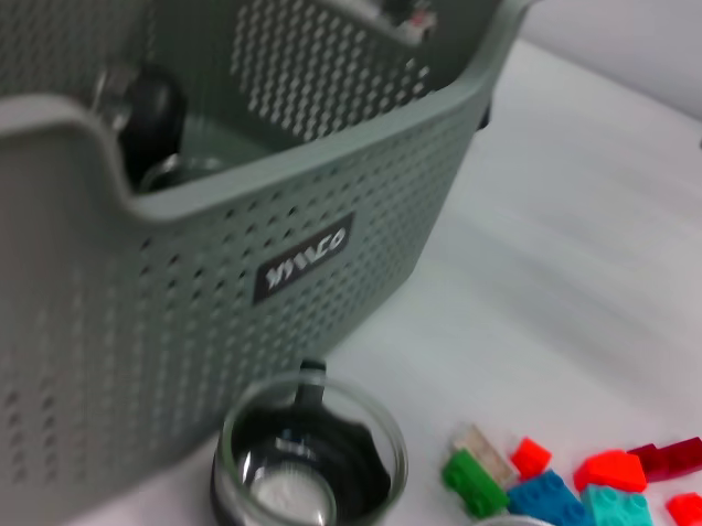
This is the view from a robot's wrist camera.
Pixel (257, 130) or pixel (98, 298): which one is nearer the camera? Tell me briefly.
Pretty sure it's pixel (98, 298).
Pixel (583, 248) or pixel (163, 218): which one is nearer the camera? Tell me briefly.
Pretty sure it's pixel (163, 218).
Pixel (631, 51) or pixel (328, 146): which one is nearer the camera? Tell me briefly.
Pretty sure it's pixel (328, 146).
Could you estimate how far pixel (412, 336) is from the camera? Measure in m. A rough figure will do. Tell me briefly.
0.39 m, roughly.
